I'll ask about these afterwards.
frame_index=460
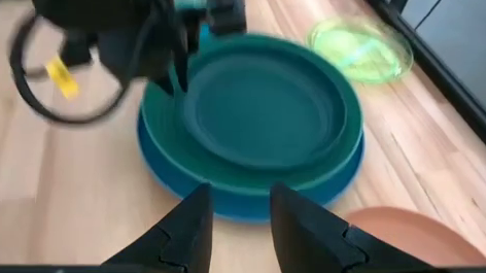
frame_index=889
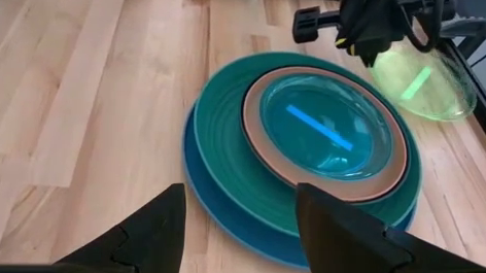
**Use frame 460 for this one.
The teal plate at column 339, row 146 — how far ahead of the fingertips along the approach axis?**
The teal plate at column 339, row 146 is 23.0 cm ahead.

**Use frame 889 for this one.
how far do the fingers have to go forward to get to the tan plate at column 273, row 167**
Estimated 19.3 cm.

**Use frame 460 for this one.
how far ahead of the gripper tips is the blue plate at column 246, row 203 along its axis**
Still 18.4 cm.

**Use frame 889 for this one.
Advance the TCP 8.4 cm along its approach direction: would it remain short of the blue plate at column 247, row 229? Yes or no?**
Yes.

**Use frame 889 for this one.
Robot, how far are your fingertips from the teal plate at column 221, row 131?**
It's 24.6 cm.

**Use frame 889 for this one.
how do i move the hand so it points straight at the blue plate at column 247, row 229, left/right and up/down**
The offset is 2.0 cm to the right and 12.9 cm down.

